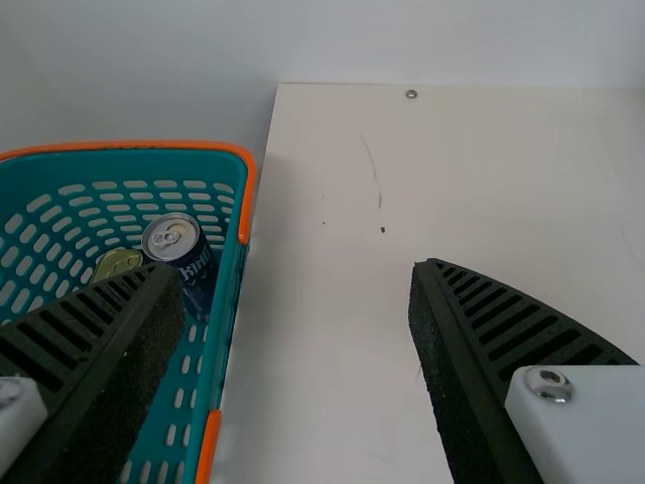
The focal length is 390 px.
- Distance of pixel (358, 298) from the lens, in centimetres? Format: JSON
- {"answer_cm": 34.6}
- Distance of pixel (410, 434) from the lens, in centimetres? Format: JSON
- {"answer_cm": 28.8}
- Distance of pixel (496, 313) from the lens, in centimetres? Format: JSON
- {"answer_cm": 9.3}
